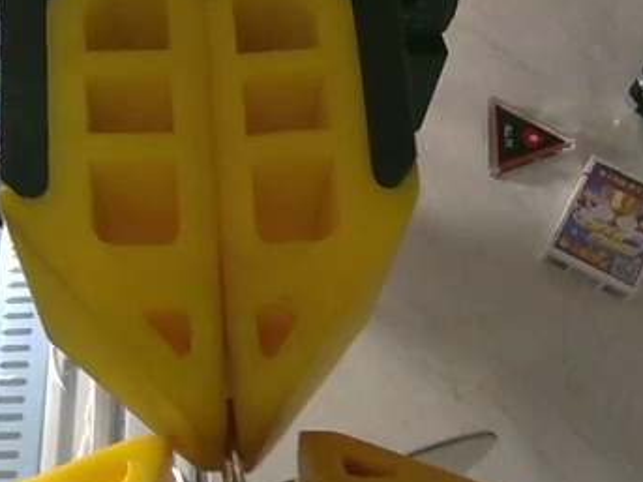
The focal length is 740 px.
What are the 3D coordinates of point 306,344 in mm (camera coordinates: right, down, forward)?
(-2, 12, 85)

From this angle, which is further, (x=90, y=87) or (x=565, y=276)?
(x=565, y=276)

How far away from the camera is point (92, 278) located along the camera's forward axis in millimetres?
81

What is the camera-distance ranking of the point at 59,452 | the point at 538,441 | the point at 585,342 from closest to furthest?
1. the point at 59,452
2. the point at 538,441
3. the point at 585,342

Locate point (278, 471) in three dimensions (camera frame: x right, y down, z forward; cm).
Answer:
(-2.5, 13.0, 42.5)

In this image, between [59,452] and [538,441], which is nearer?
[59,452]

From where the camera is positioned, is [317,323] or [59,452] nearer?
[317,323]

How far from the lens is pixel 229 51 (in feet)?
0.29

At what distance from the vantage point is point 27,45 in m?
0.08

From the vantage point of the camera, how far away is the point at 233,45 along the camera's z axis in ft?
0.29

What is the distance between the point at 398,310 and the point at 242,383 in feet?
1.33

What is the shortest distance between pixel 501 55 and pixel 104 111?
55.9 centimetres

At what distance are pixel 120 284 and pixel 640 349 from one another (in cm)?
46.5

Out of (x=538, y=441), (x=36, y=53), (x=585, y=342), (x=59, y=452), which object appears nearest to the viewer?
(x=36, y=53)

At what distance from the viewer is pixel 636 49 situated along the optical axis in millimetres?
619

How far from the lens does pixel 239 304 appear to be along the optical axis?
0.08 meters

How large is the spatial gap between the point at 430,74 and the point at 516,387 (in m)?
0.35

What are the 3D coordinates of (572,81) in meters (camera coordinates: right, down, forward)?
(0.193, -0.125, 0.595)

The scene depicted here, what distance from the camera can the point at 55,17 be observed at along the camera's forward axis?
0.09 metres

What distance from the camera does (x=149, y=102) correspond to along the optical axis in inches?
3.47

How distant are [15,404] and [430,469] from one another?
405 millimetres

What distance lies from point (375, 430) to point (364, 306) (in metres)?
0.37

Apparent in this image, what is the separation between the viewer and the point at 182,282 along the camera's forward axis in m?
0.08
